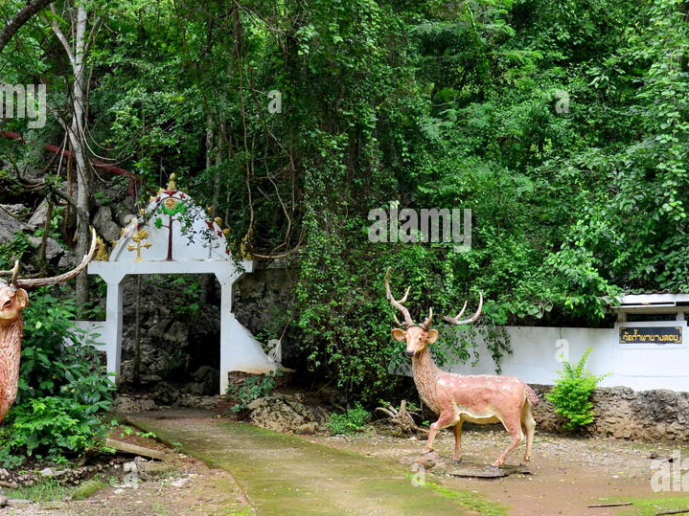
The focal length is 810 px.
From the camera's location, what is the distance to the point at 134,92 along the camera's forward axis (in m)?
15.2

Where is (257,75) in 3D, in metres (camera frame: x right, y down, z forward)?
(-1.19, -2.53, 11.45)

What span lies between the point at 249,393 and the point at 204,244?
8.85 feet

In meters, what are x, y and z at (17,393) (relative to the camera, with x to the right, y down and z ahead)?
(-2.84, 1.20, 7.40)

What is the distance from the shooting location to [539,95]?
42.5 feet

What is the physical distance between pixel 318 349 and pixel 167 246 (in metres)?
3.70

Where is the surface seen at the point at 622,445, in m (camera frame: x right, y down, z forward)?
(3.72, 2.52, 10.54)

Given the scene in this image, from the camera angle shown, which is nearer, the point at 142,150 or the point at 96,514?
the point at 96,514

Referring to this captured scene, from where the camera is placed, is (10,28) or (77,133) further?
(77,133)

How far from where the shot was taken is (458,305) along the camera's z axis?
11357 millimetres

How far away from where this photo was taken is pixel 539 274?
11328 mm

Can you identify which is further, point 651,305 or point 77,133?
point 77,133

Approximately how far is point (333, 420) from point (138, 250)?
5014mm

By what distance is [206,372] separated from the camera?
53.7ft

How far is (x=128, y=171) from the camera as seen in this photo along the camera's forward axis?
1667 cm

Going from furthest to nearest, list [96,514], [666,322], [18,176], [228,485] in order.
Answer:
1. [18,176]
2. [666,322]
3. [228,485]
4. [96,514]

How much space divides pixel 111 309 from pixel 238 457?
5992 millimetres

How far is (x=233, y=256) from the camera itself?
13701 millimetres

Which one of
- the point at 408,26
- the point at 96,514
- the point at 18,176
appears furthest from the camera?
the point at 18,176

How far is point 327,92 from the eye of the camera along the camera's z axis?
11008mm

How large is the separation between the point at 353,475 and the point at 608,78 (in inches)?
343

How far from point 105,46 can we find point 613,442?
1197 centimetres

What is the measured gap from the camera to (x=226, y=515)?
6.50m
